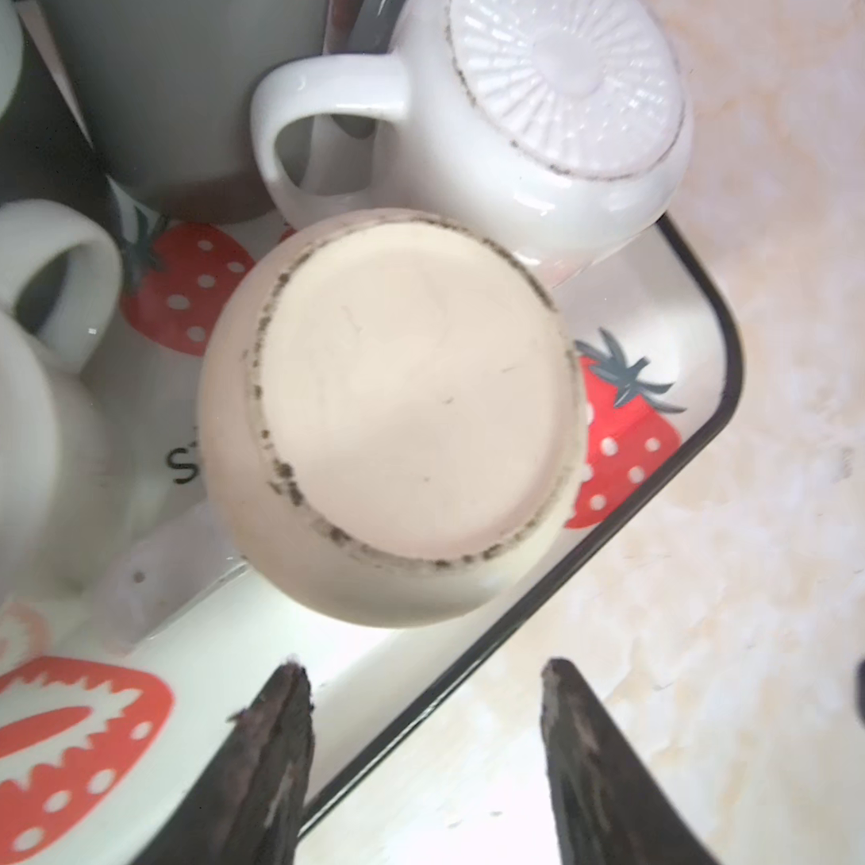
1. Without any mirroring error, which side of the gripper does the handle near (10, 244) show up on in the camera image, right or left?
left
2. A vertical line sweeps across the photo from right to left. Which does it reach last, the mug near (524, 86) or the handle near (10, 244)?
the handle
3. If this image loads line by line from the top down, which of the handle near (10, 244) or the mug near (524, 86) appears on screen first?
the mug
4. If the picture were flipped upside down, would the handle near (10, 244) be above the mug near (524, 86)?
yes
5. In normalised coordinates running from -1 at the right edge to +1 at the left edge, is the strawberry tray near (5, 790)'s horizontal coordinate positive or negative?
positive
